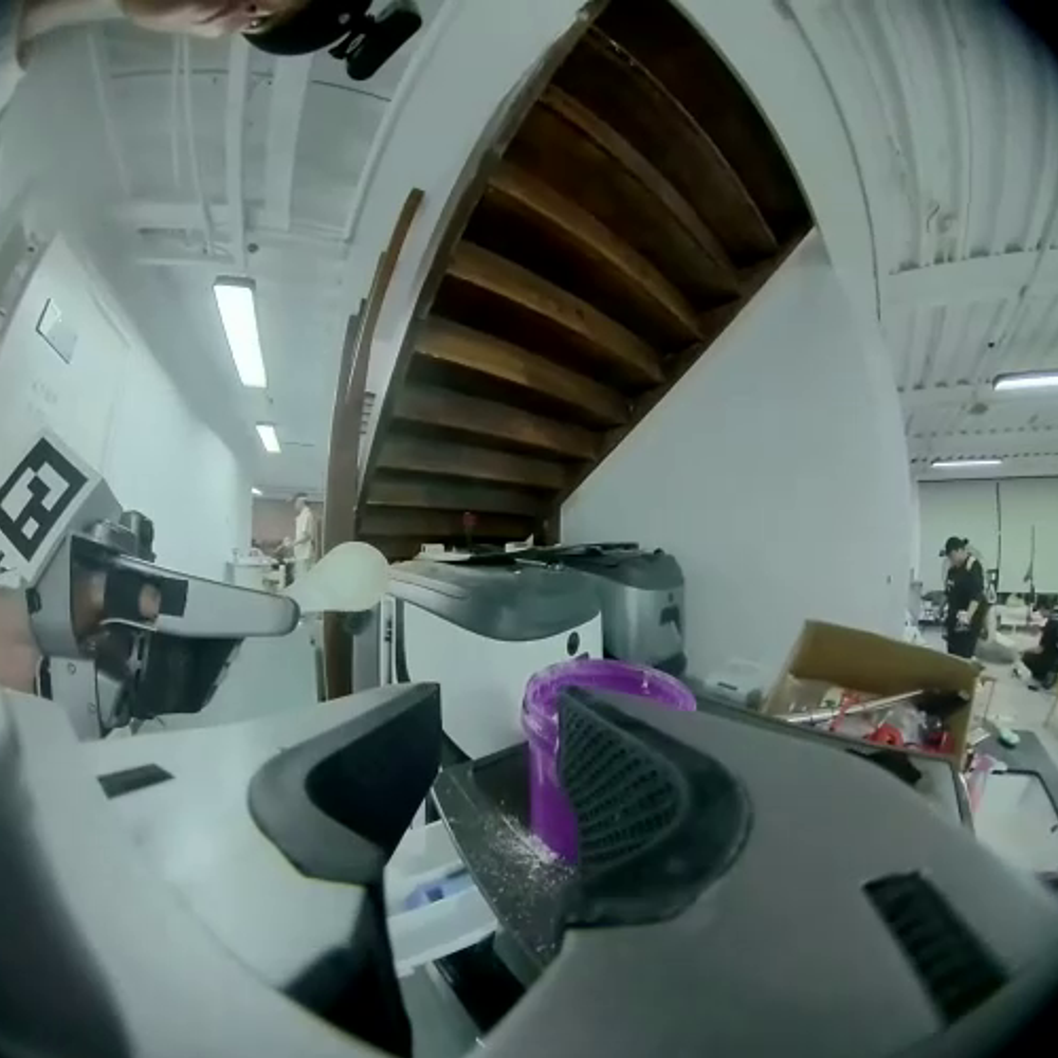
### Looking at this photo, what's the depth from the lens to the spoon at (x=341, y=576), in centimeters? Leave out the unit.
20.0

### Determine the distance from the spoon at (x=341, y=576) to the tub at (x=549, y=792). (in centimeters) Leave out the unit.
26.9

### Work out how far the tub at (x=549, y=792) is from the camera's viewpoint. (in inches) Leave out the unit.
9.9

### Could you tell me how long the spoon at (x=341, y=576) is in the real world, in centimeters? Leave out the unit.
6.3

